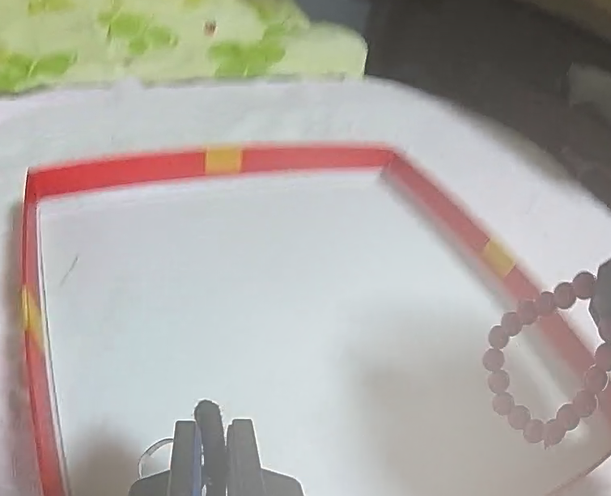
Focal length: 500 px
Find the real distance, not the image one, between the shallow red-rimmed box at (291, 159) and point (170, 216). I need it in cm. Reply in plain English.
Estimated: 10.3 cm.

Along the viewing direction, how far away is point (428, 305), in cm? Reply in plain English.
I'd say 27.3 cm.

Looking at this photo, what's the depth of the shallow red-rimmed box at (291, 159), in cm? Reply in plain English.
Around 34.6 cm.

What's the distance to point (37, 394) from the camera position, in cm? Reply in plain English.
15.9 cm or so.

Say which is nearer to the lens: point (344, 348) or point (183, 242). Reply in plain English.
Point (344, 348) is in front.

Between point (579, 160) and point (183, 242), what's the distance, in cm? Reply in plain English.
77.3 cm or so.

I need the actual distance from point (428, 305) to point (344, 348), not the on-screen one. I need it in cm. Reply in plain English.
Close to 6.7 cm.

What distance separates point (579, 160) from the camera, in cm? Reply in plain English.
Roughly 77.8 cm.

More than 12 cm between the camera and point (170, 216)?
Yes.

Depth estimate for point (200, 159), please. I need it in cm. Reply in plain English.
It's about 30.9 cm away.

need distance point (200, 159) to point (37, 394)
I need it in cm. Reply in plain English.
About 19.0 cm.

